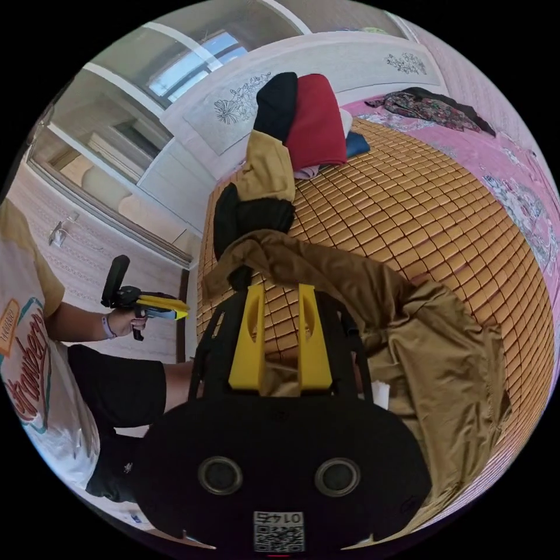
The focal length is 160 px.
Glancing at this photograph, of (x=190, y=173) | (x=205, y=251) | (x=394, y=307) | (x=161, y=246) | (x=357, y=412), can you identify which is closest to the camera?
(x=357, y=412)

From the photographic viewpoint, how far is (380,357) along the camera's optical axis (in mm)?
188

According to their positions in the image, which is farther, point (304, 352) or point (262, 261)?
point (262, 261)

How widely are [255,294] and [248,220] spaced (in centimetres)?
35.2

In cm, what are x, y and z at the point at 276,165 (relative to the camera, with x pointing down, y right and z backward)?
(-29.6, -1.4, -34.6)

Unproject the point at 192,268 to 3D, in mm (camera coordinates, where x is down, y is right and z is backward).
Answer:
(-174, -946, -1591)

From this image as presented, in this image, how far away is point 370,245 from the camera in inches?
10.04

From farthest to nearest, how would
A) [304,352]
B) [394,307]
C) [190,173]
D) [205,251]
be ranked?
[190,173] > [205,251] > [394,307] > [304,352]

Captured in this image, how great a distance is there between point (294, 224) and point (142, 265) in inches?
58.30

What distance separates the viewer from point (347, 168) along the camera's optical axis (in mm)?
347

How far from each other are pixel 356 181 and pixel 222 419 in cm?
44.2

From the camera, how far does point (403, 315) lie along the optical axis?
0.614 ft

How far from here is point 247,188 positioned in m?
0.43

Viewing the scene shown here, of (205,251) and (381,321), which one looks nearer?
(381,321)

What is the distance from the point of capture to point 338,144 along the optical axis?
0.964ft

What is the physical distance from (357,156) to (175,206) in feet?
4.05

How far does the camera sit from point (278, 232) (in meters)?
0.33

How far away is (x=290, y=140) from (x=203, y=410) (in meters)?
0.49

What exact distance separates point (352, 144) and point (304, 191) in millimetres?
207

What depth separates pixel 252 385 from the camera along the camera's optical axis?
5.7 centimetres

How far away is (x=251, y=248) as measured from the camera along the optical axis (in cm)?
32.6

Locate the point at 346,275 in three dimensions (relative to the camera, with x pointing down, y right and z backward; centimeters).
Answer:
(-1.6, 10.3, -24.7)

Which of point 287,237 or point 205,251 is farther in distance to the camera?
point 205,251
